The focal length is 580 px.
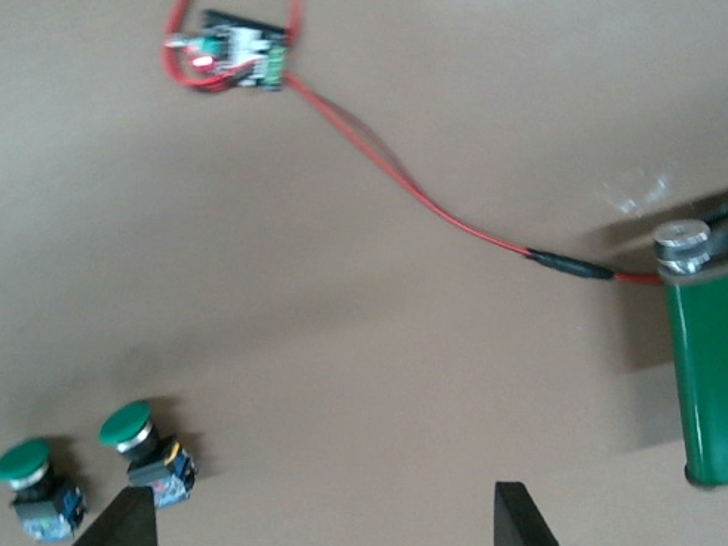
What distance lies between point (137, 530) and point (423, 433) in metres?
0.321

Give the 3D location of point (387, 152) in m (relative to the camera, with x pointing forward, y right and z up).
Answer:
(0.357, 0.015, 0.075)

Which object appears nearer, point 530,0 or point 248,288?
point 530,0

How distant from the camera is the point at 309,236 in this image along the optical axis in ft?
1.242

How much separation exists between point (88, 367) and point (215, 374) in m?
0.094

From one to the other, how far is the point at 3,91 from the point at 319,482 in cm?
34.9

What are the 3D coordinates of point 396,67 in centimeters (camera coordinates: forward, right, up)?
(33.8, 1.9, 12.1)

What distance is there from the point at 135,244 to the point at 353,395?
0.186 metres

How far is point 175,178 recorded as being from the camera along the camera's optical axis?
1.196 ft

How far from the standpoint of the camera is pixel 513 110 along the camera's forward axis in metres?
0.347

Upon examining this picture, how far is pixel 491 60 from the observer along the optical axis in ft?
1.104

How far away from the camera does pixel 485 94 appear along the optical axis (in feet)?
1.127

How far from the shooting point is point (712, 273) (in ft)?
1.021

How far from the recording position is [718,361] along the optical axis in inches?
13.06

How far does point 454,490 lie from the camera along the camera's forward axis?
0.457 meters

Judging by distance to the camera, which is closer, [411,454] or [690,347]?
[690,347]

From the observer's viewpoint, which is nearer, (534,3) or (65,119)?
(534,3)

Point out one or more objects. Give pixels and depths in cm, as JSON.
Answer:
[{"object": "small circuit board", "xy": [235, 54], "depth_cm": 32.7}]
